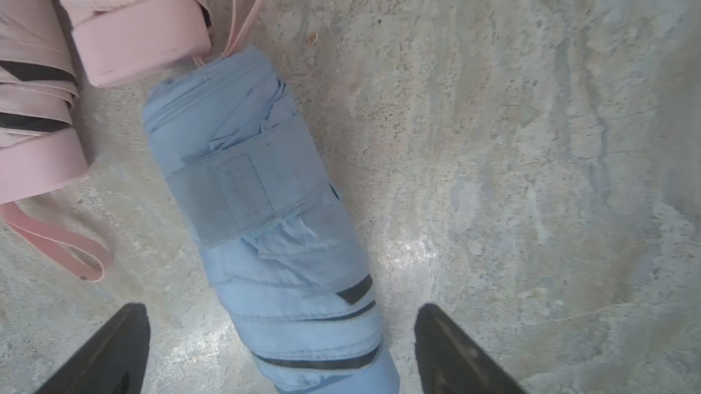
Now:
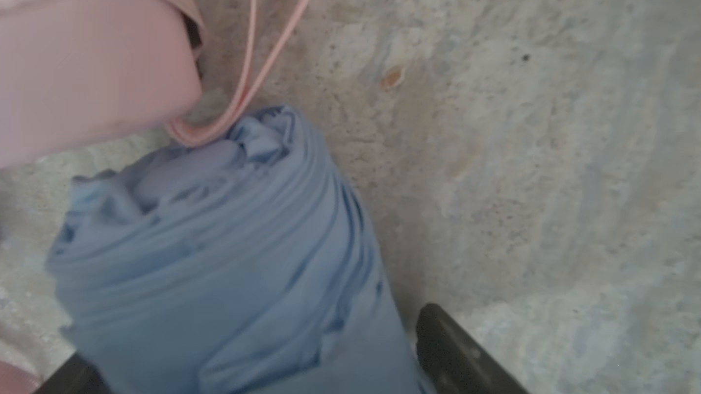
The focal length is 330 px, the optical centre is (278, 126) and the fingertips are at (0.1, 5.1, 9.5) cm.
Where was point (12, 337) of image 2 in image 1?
[96, 225]
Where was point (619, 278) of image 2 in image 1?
[466, 150]
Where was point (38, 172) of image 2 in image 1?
[122, 109]
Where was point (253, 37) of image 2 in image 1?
[235, 18]
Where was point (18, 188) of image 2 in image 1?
[110, 120]
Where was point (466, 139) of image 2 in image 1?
[357, 69]
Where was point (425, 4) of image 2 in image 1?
out of view
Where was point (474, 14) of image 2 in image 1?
[349, 2]
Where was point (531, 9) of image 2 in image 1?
out of view
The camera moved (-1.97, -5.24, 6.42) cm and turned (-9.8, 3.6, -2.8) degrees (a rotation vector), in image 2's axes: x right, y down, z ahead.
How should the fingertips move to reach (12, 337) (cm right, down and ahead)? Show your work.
Same point in image 1: (96, 225)
Lens distortion: small
With the camera's turn undone = (96, 225) rotated by (9.8, -3.6, 2.8) degrees = (71, 159)
Parallax in y = 159 - 337 = -178 px
Pixels from centre = 159 - 126 = 33 px
Depth = (focal length * move down - pixels from centre * move ahead) / parallax = (330 * (-5.24) - 33 * 6.42) / (-178) = (-1729.2 - 211.86) / (-178) = -1941.06 / (-178) = 10.9 cm
Right of the camera: about -8.8 cm
Down from the camera: about 6.5 cm
From the fingertips = (right, down, depth) - fingertips = (-8.8, 6.5, 10.9) - (0.1, 5.1, 9.5) = (-8.9, 1.4, 1.4) cm
Is that point where the fingertips would close? no
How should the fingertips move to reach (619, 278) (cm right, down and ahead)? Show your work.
Same point in image 1: (466, 150)
Lens distortion: small
With the camera's turn undone = (466, 150) rotated by (9.8, -3.6, 2.8) degrees = (439, 102)
Parallax in x = 439 - 619 = -180 px
Pixels from centre = 439 - 278 = 161 px
Depth = (focal length * move right - pixels from centre * move ahead) / parallax = (330 * (-1.97) - 161 * 6.42) / (-180) = (-650.1 - 1033.62) / (-180) = -1683.72 / (-180) = 9.4 cm
Right of the camera: about 9.8 cm
Down from the camera: about 4.0 cm
From the fingertips = (right, down, depth) - fingertips = (9.8, 4.0, 9.4) - (0.1, 5.1, 9.5) = (9.7, -1.1, -0.1) cm
Is that point where the fingertips would close? no
